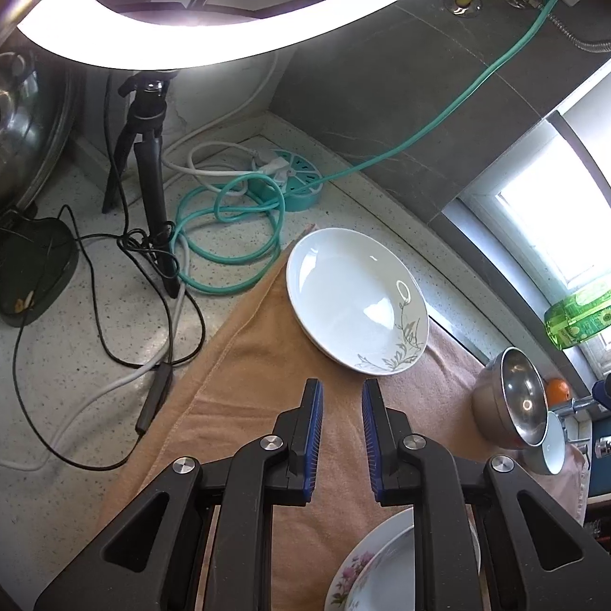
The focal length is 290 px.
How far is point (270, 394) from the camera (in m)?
0.240
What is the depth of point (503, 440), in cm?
29.6
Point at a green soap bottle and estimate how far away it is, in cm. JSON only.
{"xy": [568, 317], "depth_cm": 45.2}
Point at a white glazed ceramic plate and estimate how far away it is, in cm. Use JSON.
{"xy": [359, 304], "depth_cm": 33.2}
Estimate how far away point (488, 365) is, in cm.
34.9
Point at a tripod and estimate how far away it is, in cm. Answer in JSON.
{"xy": [148, 109], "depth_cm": 13.2}
